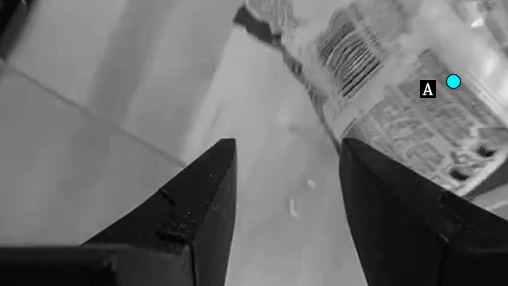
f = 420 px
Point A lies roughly 0.047 m from the fingertips.
